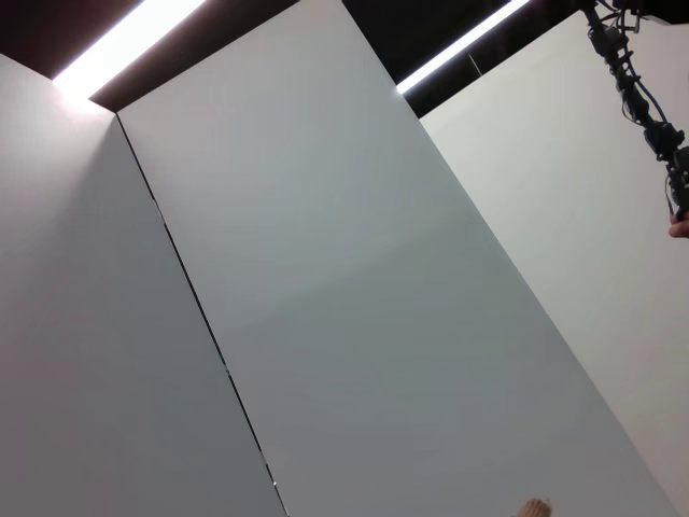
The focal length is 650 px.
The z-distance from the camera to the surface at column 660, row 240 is 81.7 inches.
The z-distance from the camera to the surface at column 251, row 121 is 44.1 inches.
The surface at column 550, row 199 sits 87.8 inches from the camera.
